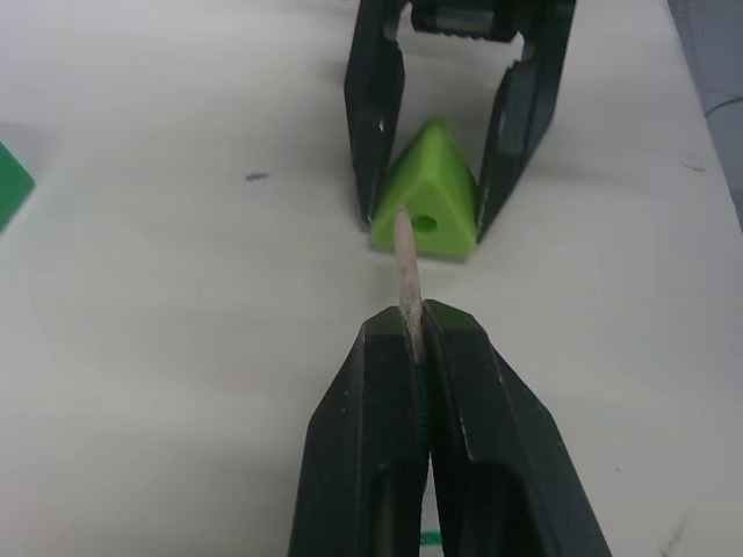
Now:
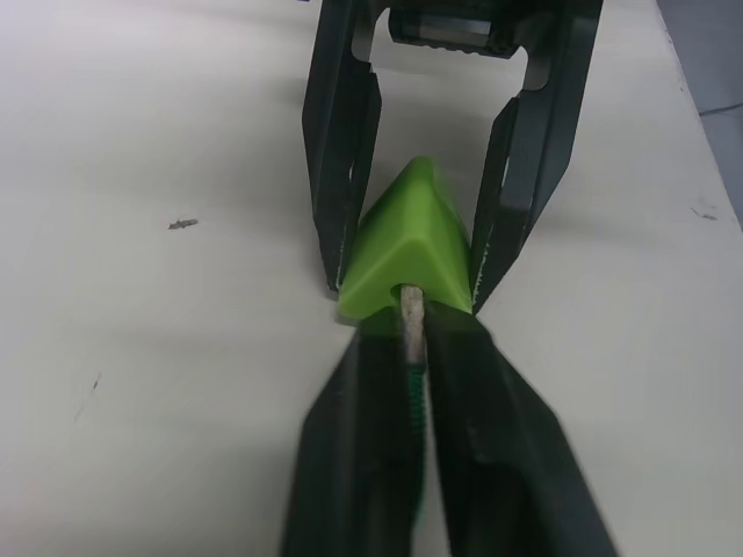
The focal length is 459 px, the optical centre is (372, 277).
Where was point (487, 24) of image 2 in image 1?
[490, 13]
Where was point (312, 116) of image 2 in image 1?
[345, 96]
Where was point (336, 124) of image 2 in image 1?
[364, 102]
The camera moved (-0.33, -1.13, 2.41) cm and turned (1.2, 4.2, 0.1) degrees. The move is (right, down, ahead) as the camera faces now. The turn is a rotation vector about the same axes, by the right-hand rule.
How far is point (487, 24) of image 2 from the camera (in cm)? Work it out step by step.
Match in image 1: (490, 13)
Lens distortion: small
Corrected for the turn = (490, 13) rotated by (-1.2, -4.2, -0.1) degrees = (453, 29)
Disparity in x = 453 − 487 = -34 px
Pixels from centre = 453 − 372 = 81 px
Depth = (focal length × move right − pixels from centre × move ahead) / disparity = (459 × (-0.33) − 81 × 2.41) / (-34) = (-151.47 − 195.21) / (-34) = -346.68 / (-34) = 10.2 cm
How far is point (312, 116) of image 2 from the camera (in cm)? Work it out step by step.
Match in image 1: (345, 96)
Lens distortion: small
Corrected for the turn = (345, 96) rotated by (-1.2, -4.2, -0.1) degrees = (311, 106)
Disparity in y = 106 − 116 = -10 px
Pixels from centre = 106 − 277 = -171 px
Depth = (focal length × move down − pixels from centre × move ahead) / disparity = (459 × (-1.13) − (-171) × 2.41) / (-10) = (-518.67 − (-412.11)) / (-10) = -106.56 / (-10) = 10.7 cm
